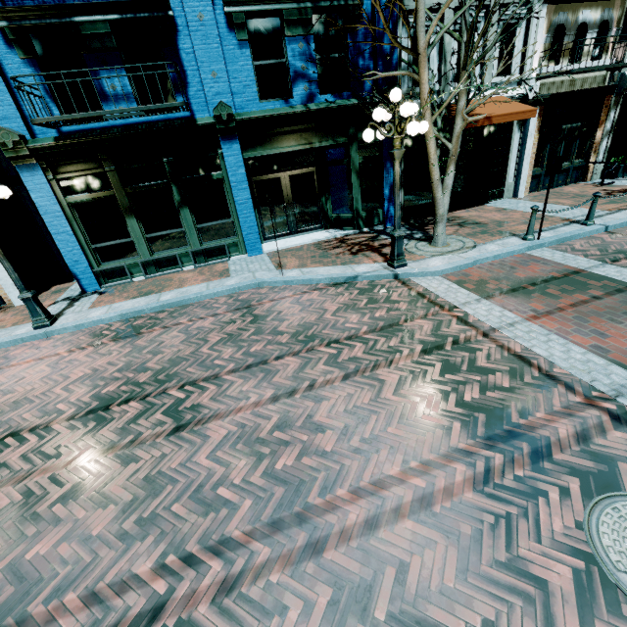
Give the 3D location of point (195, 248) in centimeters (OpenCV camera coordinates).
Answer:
(-370, -204, 982)

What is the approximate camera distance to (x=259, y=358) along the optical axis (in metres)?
5.43

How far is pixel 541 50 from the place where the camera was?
35.5ft

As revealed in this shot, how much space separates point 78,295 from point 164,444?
7577mm

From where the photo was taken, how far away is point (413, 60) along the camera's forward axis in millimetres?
9766

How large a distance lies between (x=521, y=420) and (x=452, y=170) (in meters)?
6.56

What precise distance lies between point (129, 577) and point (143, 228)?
8.91 metres

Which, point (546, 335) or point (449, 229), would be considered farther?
point (449, 229)

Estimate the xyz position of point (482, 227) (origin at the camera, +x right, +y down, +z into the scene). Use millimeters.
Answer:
(5273, -2675, 9781)

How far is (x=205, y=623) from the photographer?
241 cm

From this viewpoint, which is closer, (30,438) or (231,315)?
(30,438)

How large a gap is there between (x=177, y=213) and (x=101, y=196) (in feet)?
6.39

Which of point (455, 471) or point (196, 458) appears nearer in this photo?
point (455, 471)

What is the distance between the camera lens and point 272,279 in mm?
8195

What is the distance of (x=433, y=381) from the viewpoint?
436cm

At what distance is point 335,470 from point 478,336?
328 cm

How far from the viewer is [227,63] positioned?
8.34 meters

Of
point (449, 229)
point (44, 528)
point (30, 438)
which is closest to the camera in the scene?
point (44, 528)

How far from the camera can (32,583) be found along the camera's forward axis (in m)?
2.82

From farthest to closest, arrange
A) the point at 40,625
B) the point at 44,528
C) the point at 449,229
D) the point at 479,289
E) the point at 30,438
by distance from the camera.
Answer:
the point at 449,229 > the point at 479,289 > the point at 30,438 > the point at 44,528 > the point at 40,625

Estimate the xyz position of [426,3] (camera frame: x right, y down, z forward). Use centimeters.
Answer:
(327, -896, 906)

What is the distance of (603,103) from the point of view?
12.0 m

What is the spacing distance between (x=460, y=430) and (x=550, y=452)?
0.84 metres
